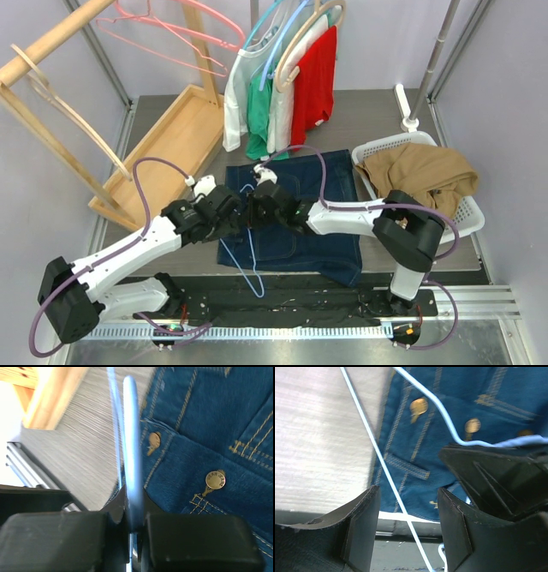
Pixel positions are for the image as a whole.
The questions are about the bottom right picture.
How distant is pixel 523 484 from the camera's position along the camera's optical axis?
4.30 inches

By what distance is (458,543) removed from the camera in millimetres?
85

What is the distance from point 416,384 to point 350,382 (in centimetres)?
7.5

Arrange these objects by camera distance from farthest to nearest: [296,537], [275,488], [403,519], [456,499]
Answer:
1. [403,519]
2. [275,488]
3. [456,499]
4. [296,537]

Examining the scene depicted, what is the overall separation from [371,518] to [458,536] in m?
0.061

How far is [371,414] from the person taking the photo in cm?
20.5

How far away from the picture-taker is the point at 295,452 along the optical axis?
0.675 feet

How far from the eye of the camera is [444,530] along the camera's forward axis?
120mm

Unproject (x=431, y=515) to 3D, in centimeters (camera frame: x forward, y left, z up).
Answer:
(25.7, -3.0, -6.9)

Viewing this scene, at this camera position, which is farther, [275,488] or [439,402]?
[275,488]

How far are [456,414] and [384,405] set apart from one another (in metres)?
0.089

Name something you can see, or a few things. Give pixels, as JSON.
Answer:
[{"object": "hanger wire", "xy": [390, 482]}]

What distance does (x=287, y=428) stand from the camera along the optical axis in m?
0.195

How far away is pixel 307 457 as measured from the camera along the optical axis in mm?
210

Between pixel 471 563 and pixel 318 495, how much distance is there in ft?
0.723

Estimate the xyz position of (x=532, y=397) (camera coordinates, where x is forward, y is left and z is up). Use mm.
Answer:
(217, -157, 95)

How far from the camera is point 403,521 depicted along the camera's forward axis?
10.77 inches

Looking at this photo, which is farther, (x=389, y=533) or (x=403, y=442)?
(x=389, y=533)
